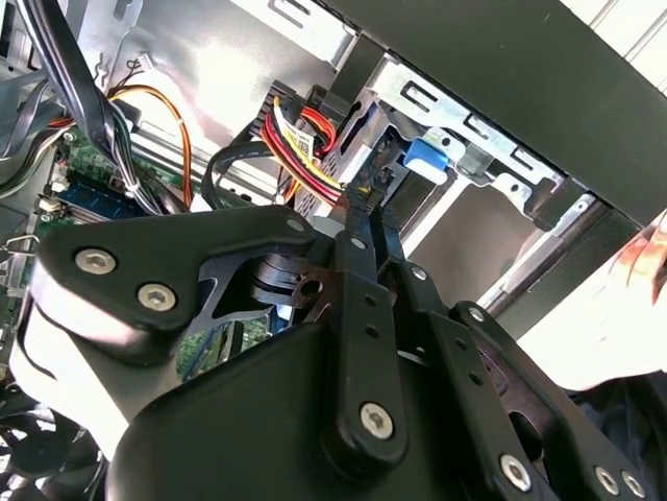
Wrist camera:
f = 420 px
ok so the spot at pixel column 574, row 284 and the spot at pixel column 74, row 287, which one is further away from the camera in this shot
spot at pixel column 574, row 284
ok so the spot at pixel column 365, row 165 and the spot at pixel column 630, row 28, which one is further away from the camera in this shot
spot at pixel column 630, row 28
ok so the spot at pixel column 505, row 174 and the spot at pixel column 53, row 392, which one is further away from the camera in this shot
spot at pixel column 505, row 174
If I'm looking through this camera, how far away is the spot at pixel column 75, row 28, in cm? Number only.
20.9
